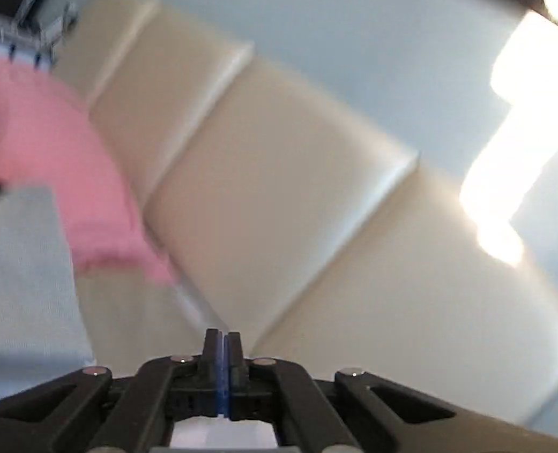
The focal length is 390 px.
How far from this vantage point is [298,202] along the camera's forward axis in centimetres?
78.9

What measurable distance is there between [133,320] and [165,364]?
21.18 inches

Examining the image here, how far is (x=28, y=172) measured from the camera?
0.61 m

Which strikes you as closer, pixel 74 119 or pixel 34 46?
pixel 74 119

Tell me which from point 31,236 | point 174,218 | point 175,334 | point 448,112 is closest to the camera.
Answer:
point 31,236

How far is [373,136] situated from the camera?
72.6 centimetres

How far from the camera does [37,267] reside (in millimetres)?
319

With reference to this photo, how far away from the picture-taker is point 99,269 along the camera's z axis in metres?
0.63

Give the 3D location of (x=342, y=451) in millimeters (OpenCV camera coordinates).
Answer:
(11, 36, 57)

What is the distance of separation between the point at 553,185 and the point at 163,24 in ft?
3.59

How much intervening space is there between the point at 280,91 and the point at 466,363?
65.6cm

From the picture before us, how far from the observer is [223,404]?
0.09 m

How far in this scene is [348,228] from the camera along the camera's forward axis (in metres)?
0.74

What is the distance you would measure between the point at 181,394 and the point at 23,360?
0.27 metres

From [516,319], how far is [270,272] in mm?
486

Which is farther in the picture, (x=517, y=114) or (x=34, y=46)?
(x=34, y=46)

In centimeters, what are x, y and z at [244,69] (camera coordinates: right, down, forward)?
(-7.3, -37.3, 88.9)

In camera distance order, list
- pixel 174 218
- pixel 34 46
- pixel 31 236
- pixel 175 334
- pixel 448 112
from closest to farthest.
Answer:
pixel 31 236
pixel 175 334
pixel 448 112
pixel 174 218
pixel 34 46

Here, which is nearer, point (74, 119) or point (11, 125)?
point (11, 125)

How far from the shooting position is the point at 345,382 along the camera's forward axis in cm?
8.3

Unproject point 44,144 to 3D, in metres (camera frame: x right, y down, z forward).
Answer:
(-0.454, -0.168, 0.671)

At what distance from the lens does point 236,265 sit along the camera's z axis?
2.786 feet

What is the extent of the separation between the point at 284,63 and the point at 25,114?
0.62 metres
